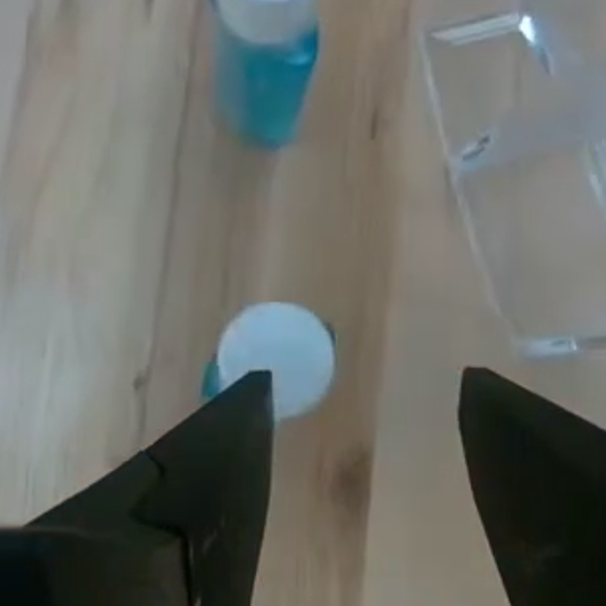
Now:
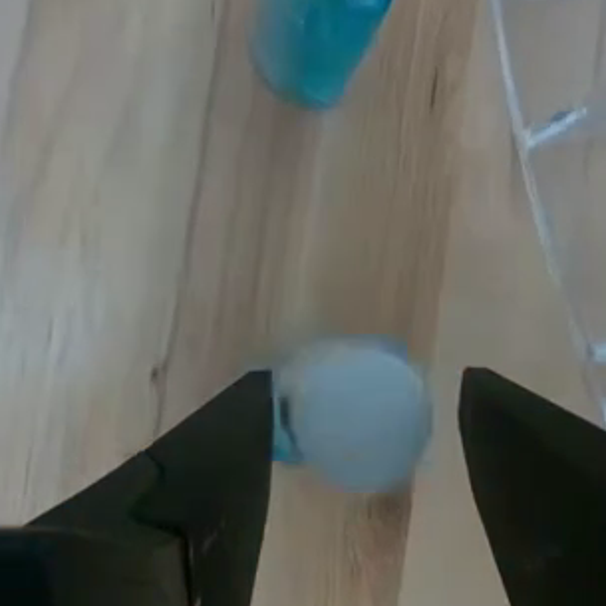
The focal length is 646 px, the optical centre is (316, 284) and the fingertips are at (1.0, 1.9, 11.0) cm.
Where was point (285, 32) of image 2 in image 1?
[236, 86]
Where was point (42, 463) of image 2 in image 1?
[41, 466]
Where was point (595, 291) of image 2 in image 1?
[528, 295]
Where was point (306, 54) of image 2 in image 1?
[254, 104]
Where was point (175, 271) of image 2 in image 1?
[153, 292]
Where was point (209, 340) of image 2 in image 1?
[185, 352]
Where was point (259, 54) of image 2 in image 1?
[218, 105]
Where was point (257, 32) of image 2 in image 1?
[216, 86]
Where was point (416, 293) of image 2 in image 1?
[367, 302]
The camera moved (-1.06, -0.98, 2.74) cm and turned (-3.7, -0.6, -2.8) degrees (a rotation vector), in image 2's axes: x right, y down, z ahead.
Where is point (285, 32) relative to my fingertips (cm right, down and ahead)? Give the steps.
Same point in image 1: (236, 86)
Lens distortion: small
With the camera's turn undone = (236, 86) rotated by (3.7, 0.6, 2.8) degrees = (252, 36)
Disparity in x = 252 - 285 = -33 px
Pixels from centre = 252 - 316 = -64 px
Depth = (focal length * move right - pixels from centre * move ahead) / disparity = (646 * (-1.06) - (-64) * 2.74) / (-33) = (-684.76 - (-175.36)) / (-33) = -509.4 / (-33) = 15.4 cm
Right of the camera = (x - centre x) * depth / focal length = (285 - 316) * 15.4 / 646 = -0.7 cm
Down from the camera = (y - centre y) * depth / focal length = (32 - 284) * 15.4 / 646 = -6.0 cm
From the fingertips = (right, down, depth) - fingertips = (-0.7, -6.0, 15.4) - (1.0, 1.9, 11.0) = (-1.7, -7.9, 4.4) cm
Between the fingers? no
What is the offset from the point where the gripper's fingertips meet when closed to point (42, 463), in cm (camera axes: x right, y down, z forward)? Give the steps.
Same point in image 1: (41, 466)
Lens distortion: small
With the camera's turn undone = (41, 466) rotated by (3.7, 0.6, 2.8) degrees = (46, 408)
Disparity in y = 408 - 463 = -55 px
Pixels from centre = 408 - 284 = 124 px
Depth = (focal length * move down - pixels from centre * move ahead) / disparity = (646 * (-0.98) - 124 * 2.74) / (-55) = (-633.08 - 339.76) / (-55) = -972.84 / (-55) = 17.7 cm
Right of the camera = (x - centre x) * depth / focal length = (42 - 316) * 17.7 / 646 = -7.5 cm
Down from the camera = (y - centre y) * depth / focal length = (463 - 284) * 17.7 / 646 = 4.9 cm
From the fingertips = (right, down, depth) - fingertips = (-7.5, 4.9, 17.7) - (1.0, 1.9, 11.0) = (-8.5, 3.0, 6.7) cm
Between the fingers? no
